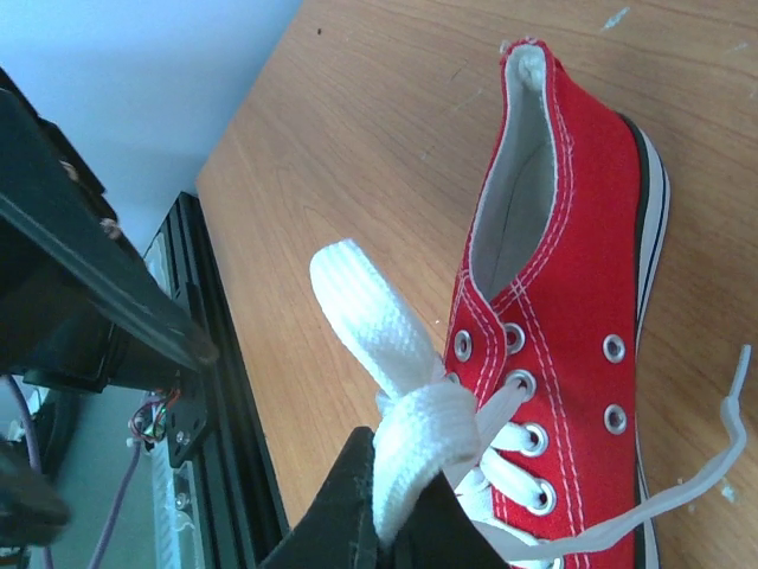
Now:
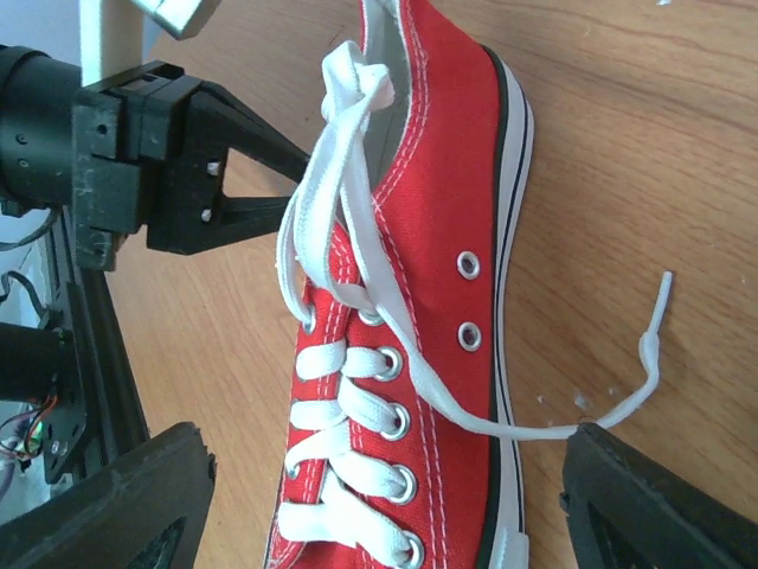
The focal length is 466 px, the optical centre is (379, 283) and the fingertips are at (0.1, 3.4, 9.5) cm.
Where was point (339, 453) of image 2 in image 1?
[482, 518]
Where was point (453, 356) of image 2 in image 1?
[598, 438]
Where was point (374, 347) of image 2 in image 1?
[521, 424]
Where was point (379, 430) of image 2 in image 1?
[525, 504]
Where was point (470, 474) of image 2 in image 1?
[617, 559]
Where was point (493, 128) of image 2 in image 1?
[635, 206]
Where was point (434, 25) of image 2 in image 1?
[579, 107]
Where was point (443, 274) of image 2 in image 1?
[589, 357]
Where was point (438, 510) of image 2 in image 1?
out of view
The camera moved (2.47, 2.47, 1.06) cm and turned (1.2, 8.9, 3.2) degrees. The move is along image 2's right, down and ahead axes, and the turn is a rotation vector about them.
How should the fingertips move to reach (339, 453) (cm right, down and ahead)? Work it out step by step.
Same point in image 1: (482, 518)
Lens distortion: small
Corrected for the turn = (482, 518) rotated by (-1.2, -8.9, -3.2) degrees = (422, 520)
Shift in x = 422 - 339 = 83 px
Pixels from centre = 422 - 379 = 43 px
Depth = (focal length * move right - pixels from centre * move ahead) / shift = (466 * 2.47 - 43 * 1.06) / 83 = (1151.02 - 45.58) / 83 = 1105.44 / 83 = 13.3 cm
Right of the camera = (x - centre x) * depth / focal length = (339 - 379) * 13.3 / 466 = -1.1 cm
Down from the camera = (y - centre y) * depth / focal length = (453 - 283) * 13.3 / 466 = 4.9 cm
From the fingertips = (right, down, depth) - fingertips = (-1.1, 4.9, 13.3) - (0.1, 3.4, 9.5) = (-1.2, 1.5, 3.8) cm
If I closed now, would that point be between the fingertips? no
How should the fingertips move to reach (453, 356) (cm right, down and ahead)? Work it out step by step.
Same point in image 1: (598, 438)
Lens distortion: small
Corrected for the turn = (598, 438) rotated by (-1.2, -8.9, -3.2) degrees = (524, 430)
Shift in y = 430 - 356 = 74 px
Pixels from centre = 430 - 283 = 147 px
Depth = (focal length * move down - pixels from centre * move ahead) / shift = (466 * 2.47 - 147 * 1.06) / 74 = (1151.02 - 155.82) / 74 = 995.2 / 74 = 13.4 cm
Right of the camera = (x - centre x) * depth / focal length = (453 - 379) * 13.4 / 466 = 2.1 cm
Down from the camera = (y - centre y) * depth / focal length = (356 - 283) * 13.4 / 466 = 2.1 cm
From the fingertips = (right, down, depth) - fingertips = (2.1, 2.1, 13.4) - (0.1, 3.4, 9.5) = (2.0, -1.3, 3.9) cm
If I closed now, would that point be between the fingertips? no
